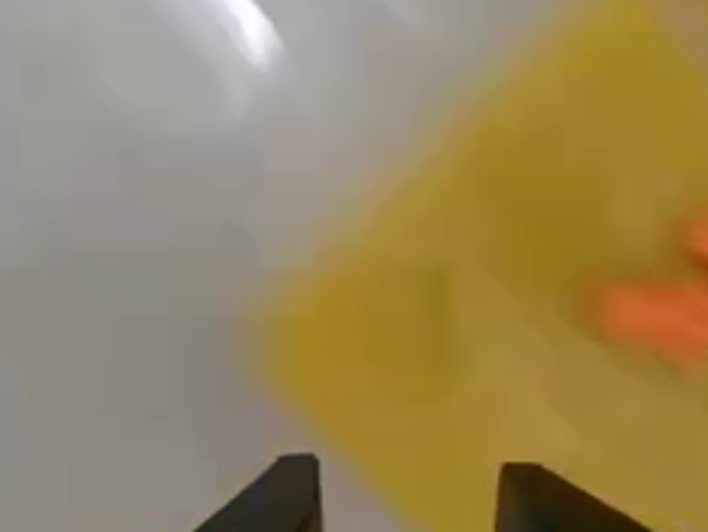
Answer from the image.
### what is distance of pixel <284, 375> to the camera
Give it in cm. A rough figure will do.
20

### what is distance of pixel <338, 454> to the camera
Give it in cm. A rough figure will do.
20

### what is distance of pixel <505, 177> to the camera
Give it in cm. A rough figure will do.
20

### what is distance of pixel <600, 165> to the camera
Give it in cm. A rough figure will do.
21

